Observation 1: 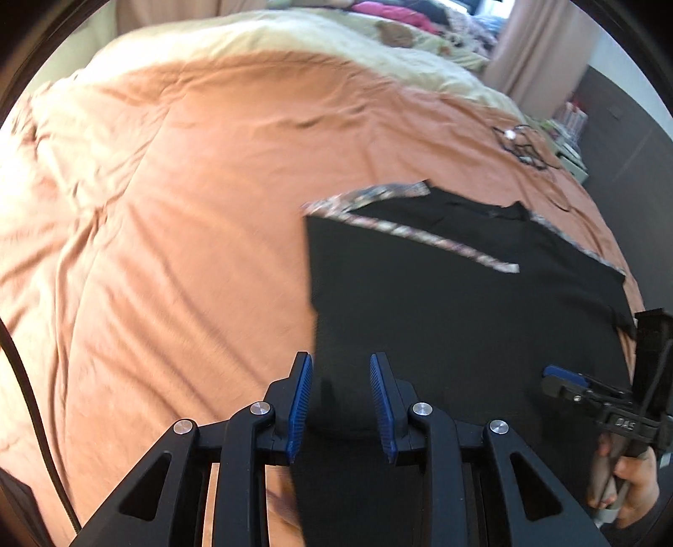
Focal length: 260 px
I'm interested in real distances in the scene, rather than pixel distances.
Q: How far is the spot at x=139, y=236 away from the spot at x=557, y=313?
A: roughly 496 millimeters
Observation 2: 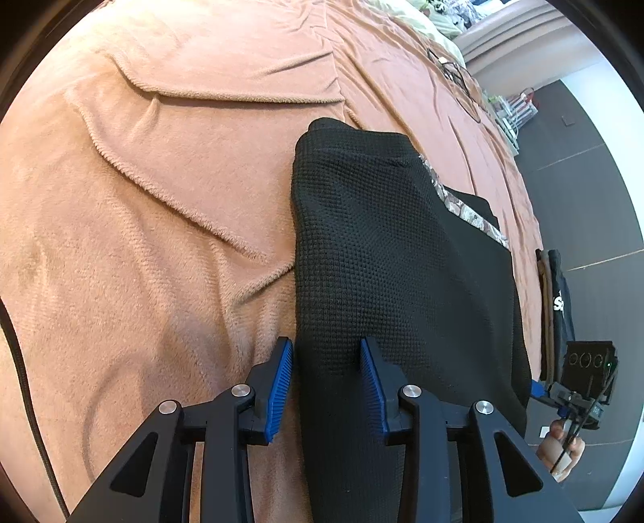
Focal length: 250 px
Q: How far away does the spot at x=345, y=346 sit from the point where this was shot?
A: roughly 113 millimeters
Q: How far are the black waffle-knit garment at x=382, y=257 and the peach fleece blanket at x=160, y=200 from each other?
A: roughly 121 millimeters
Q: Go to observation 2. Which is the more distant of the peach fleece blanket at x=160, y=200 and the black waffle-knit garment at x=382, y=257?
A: the black waffle-knit garment
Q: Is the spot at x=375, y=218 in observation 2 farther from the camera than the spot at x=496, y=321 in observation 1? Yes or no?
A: no
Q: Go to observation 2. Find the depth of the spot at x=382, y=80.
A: roughly 252 millimeters
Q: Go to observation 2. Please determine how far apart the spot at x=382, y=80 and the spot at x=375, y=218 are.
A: roughly 263 millimeters
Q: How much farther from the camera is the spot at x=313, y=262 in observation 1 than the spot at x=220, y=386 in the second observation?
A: 120 millimeters
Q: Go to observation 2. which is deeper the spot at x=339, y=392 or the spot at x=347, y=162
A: the spot at x=347, y=162
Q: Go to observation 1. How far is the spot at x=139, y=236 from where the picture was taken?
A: roughly 209 millimeters
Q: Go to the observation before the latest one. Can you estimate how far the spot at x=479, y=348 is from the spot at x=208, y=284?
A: roughly 243 millimeters
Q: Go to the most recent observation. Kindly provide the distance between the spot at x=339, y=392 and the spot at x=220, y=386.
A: roughly 56 millimeters
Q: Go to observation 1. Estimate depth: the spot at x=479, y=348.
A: roughly 205 millimeters
